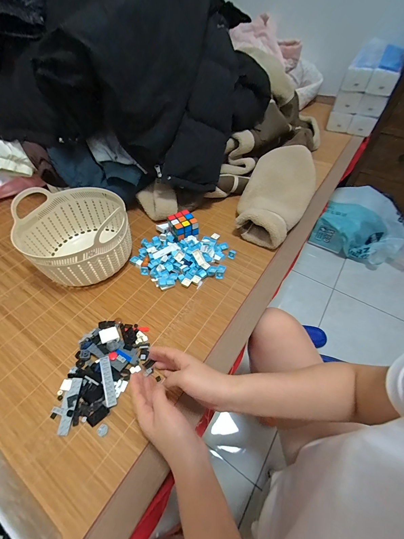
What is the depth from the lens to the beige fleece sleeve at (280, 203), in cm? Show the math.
Opposite edges: (302, 145), (252, 243)
Real size across the view: about 31.1 cm
Apparent size = sqrt((302 - 252)^2 + (243 - 145)^2) = 110 px
Focal length: about 240 px
Distance from the camera = focal length * real size / apparent size = 240 * 31.1 / 110 = 67.9 cm
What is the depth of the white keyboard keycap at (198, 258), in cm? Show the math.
Opposite edges: (193, 250), (202, 266)
Real size across the view: about 4.1 cm
Apparent size = sqrt((202 - 193)^2 + (266 - 250)^2) = 18 px
Distance from the camera = focal length * real size / apparent size = 240 * 4.1 / 18 = 54.7 cm
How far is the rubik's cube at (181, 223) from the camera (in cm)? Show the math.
Opposite edges: (180, 211), (185, 237)
Real size across the view: about 6.9 cm
Apparent size = sqrt((185 - 180)^2 + (237 - 211)^2) = 26 px
Distance from the camera = focal length * real size / apparent size = 240 * 6.9 / 26 = 63.7 cm
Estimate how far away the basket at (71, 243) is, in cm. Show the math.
Opposite edges: (10, 238), (132, 239)
Real size across the view: about 27.4 cm
Apparent size = sqrt((132 - 10)^2 + (239 - 238)^2) = 122 px
Distance from the camera = focal length * real size / apparent size = 240 * 27.4 / 122 = 53.9 cm
